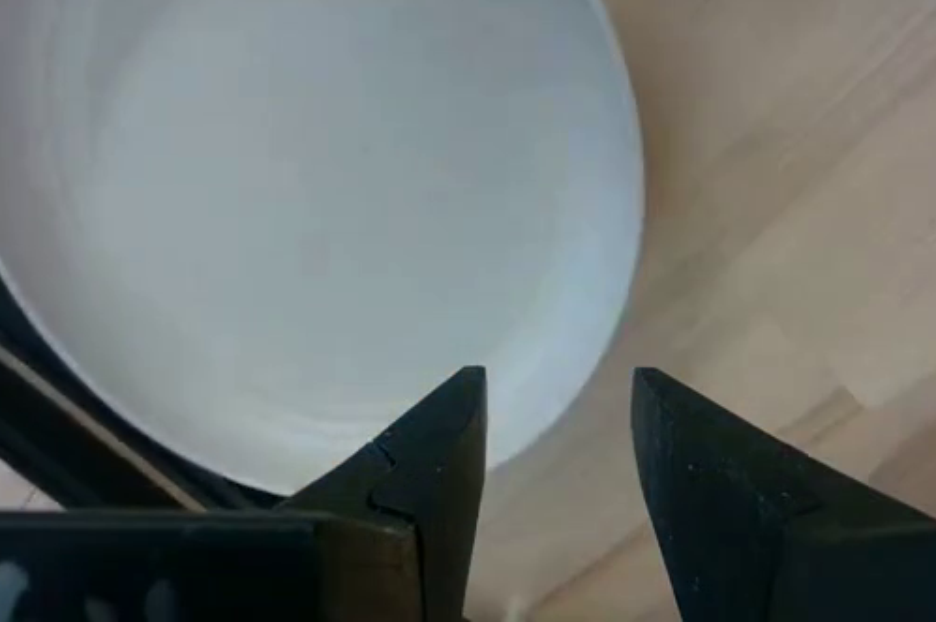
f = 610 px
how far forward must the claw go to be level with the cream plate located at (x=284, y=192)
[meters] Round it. 0.09 meters
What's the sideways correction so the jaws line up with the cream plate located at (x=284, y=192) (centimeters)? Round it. left: 8 centimeters
